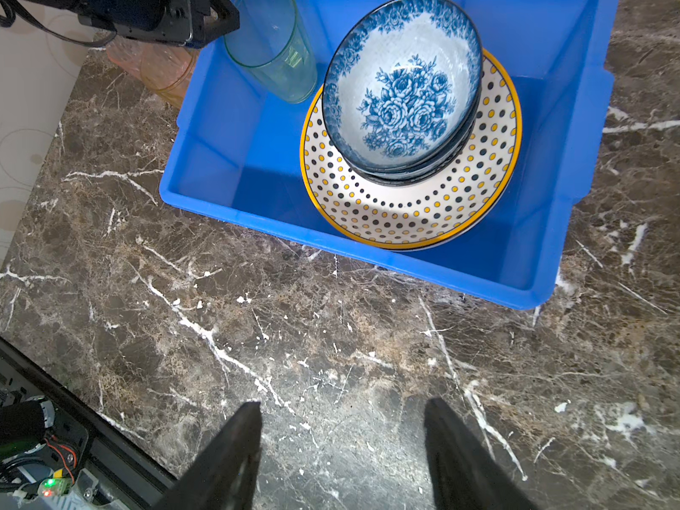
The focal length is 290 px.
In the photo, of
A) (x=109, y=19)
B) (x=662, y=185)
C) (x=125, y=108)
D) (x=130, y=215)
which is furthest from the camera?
(x=125, y=108)

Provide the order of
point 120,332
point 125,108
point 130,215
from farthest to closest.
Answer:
point 125,108 → point 130,215 → point 120,332

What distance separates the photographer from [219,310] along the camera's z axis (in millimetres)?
374

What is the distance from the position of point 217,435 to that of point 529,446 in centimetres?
29.5

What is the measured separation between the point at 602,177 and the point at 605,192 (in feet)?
0.05

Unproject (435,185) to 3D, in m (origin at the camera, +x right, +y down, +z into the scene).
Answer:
(0.093, -0.063, 0.277)

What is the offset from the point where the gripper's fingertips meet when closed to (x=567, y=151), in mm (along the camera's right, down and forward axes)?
(157, -116, 99)

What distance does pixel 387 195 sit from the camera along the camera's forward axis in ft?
0.95

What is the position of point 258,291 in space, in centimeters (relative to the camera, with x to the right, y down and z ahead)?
(-10.2, 4.3, 36.1)

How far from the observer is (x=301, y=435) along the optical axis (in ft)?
1.04

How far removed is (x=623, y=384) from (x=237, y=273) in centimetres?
40.7

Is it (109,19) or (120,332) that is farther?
(120,332)

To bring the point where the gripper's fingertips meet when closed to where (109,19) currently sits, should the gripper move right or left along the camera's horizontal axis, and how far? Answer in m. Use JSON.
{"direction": "left", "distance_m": 0.165}

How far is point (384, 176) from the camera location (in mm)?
223

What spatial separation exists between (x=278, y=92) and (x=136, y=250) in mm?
308

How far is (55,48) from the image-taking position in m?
0.55

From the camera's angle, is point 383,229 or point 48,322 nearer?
point 383,229

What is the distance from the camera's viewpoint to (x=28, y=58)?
52.2cm

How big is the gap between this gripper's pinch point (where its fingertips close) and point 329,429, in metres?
0.25

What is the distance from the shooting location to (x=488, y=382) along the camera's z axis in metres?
0.27

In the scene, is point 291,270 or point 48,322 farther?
point 48,322

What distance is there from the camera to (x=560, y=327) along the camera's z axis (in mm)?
261

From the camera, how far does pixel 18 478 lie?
429 mm

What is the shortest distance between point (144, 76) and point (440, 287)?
418 mm

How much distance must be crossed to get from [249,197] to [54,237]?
38.8 cm

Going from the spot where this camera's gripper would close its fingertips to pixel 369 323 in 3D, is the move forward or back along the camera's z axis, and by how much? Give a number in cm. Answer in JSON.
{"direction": "forward", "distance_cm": 21.9}

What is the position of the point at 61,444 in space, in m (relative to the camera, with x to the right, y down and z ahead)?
(-0.381, 0.242, 0.397)
